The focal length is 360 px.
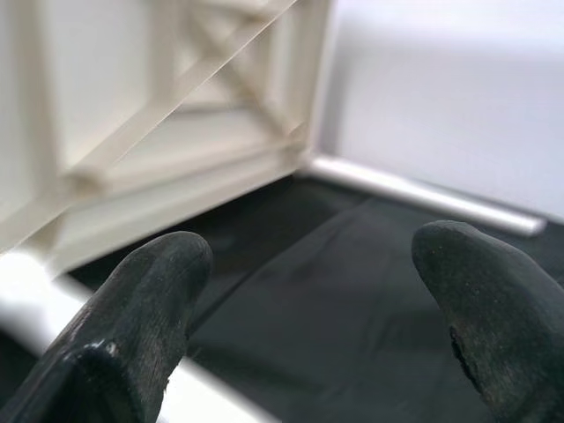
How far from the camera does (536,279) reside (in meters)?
0.065

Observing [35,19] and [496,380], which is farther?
[35,19]

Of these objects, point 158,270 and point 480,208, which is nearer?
point 158,270

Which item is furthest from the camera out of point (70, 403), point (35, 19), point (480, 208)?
point (480, 208)

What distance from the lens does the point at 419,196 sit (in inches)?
25.01

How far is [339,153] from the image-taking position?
0.694 metres

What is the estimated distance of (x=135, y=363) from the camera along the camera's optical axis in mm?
61

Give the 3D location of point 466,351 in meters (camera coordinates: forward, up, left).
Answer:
(0.076, -0.031, -0.040)

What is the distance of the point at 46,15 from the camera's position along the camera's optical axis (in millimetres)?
227

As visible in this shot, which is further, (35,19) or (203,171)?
(203,171)

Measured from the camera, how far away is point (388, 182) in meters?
0.654

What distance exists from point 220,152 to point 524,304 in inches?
15.42

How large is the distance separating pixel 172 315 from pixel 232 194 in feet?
1.308

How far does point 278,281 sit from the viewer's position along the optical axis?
390mm

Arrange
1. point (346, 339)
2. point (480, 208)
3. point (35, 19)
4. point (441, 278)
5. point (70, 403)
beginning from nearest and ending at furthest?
1. point (70, 403)
2. point (441, 278)
3. point (35, 19)
4. point (346, 339)
5. point (480, 208)

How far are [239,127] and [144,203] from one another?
160 millimetres

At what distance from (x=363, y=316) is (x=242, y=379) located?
14.5 cm

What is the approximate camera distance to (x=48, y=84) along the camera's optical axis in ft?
0.785

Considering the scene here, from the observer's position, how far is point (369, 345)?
311 millimetres

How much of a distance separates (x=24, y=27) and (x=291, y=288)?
0.307m

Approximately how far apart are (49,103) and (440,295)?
27.0 centimetres

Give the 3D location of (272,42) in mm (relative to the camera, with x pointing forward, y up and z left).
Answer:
(445, 207, 10)

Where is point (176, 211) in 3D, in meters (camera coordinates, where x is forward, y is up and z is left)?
(0.385, -0.005, 0.113)
